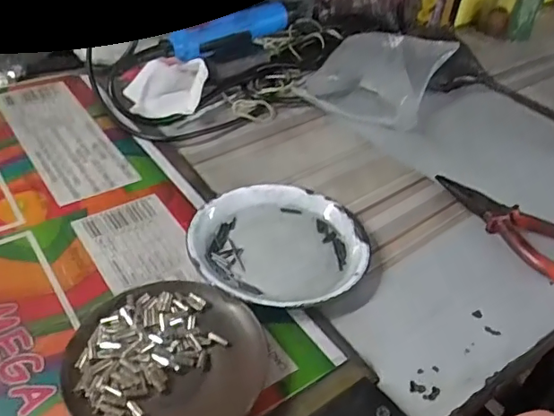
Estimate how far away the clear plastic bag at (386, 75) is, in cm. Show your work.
Edge pixels: (293, 90), (459, 44)
Physical size ≈ 20.2 cm
Size in pixels = √((459 − 293)² + (90 − 44)²) = 172 px
Focal length ≈ 520 px
Depth = focal length × physical size ÷ size in pixels = 520 × 20.2 ÷ 172 = 61.1 cm
